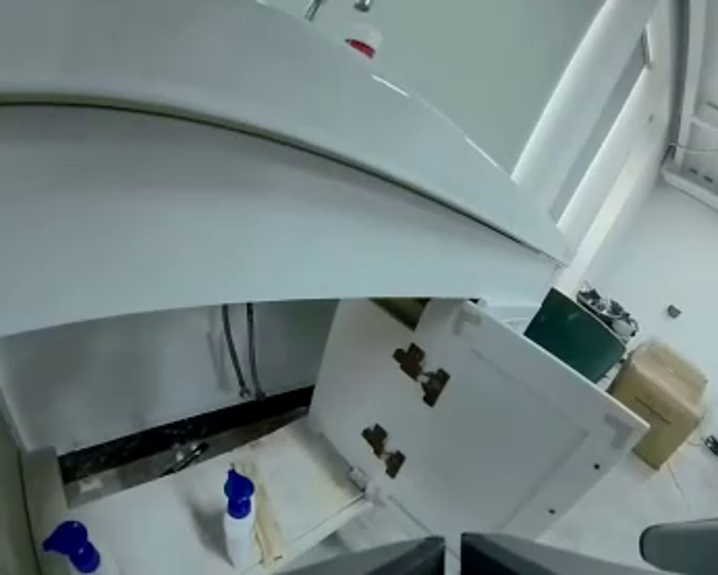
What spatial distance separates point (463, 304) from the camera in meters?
0.402

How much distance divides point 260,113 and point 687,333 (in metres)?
4.694

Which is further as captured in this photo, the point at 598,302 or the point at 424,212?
the point at 598,302

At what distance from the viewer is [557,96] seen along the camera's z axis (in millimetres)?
1355

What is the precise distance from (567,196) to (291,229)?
2.538 m

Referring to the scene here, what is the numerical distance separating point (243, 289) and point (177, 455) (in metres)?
0.784

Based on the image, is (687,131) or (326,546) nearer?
(326,546)

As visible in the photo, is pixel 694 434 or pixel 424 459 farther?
pixel 694 434

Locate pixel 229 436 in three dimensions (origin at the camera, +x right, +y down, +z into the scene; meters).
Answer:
(-0.382, 0.390, 0.822)

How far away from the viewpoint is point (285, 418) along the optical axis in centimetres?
94.6

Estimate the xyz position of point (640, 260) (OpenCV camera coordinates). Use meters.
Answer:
(3.490, -0.599, 3.099)

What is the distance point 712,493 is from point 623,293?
2.739m

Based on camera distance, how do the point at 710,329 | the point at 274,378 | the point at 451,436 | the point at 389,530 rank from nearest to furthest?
the point at 451,436 < the point at 389,530 < the point at 274,378 < the point at 710,329

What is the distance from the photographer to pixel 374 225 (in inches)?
9.22

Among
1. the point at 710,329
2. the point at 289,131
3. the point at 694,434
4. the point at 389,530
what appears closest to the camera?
the point at 289,131

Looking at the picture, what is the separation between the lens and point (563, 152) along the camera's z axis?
53.93 inches

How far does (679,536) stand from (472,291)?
342 millimetres

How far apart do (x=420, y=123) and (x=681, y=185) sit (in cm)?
482.1

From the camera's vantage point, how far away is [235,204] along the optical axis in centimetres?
16.8

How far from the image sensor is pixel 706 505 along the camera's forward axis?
91.4cm

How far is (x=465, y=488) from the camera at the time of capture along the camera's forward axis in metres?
0.386

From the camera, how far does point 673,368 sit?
1.484 meters

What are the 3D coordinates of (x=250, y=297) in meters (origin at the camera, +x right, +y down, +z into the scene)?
(-0.067, 0.005, 0.201)
